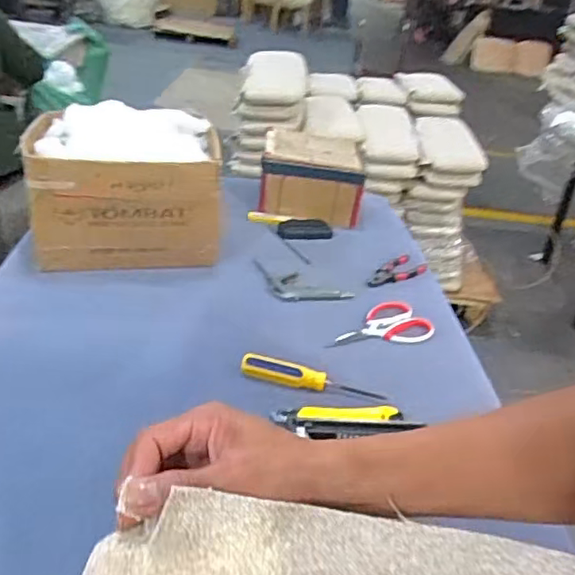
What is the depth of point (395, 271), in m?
1.106
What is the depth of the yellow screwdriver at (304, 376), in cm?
79.9
